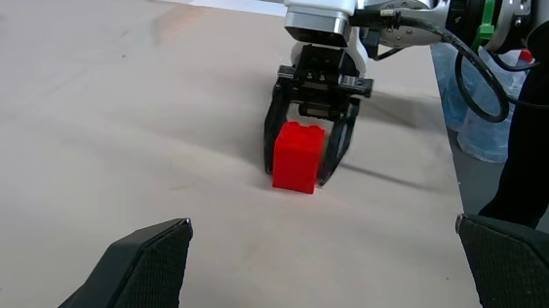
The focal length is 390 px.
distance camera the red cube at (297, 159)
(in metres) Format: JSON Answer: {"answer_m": 0.26}
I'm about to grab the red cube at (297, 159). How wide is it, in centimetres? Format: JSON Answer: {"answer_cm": 3}
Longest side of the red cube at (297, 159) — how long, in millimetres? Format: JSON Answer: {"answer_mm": 48}
